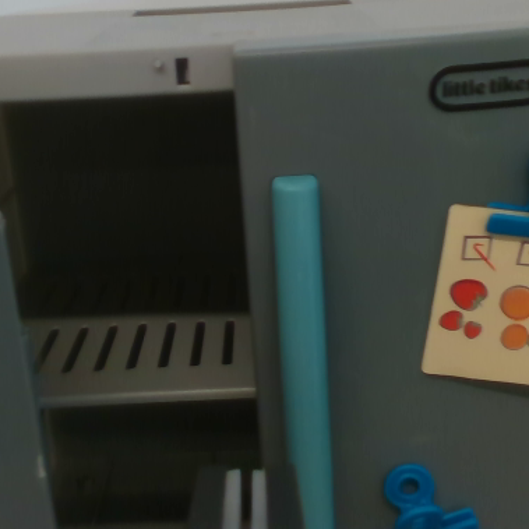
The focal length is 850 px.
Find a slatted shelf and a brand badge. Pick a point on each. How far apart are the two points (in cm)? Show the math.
Slatted shelf: at (143, 355), depth ≈ 46.3 cm
Brand badge: at (490, 85), depth ≈ 31.6 cm
Difference across the image ≈ 19.3 cm
Depth difference = 46.3 - 31.6 = 14.7 cm
Straight-line distance = √(difference across the image² + depth difference²) = √(19.3² + 14.7²) = 24.3 cm
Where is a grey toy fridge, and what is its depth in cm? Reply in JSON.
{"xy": [254, 55], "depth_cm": 31.7}
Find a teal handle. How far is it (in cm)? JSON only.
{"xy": [302, 348], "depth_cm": 32.8}
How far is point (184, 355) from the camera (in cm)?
45.9
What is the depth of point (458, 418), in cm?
35.6
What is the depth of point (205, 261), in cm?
57.1
